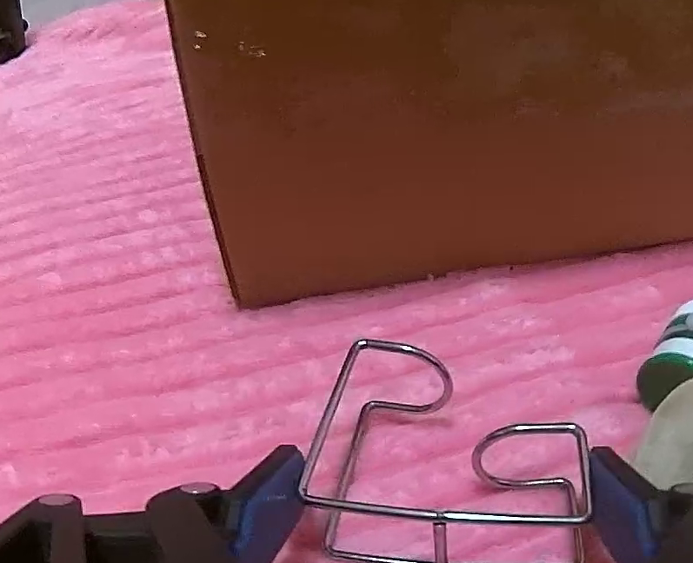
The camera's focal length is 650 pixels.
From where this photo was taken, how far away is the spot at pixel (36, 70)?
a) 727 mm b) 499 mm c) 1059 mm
b

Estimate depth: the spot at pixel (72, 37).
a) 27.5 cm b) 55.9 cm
b

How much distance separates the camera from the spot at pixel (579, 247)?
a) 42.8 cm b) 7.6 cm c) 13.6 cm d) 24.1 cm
d

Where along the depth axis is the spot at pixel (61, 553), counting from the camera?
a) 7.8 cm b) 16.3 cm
a

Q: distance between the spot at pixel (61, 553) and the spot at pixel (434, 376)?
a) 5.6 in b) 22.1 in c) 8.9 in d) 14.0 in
a

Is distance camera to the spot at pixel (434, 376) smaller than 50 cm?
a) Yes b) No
a

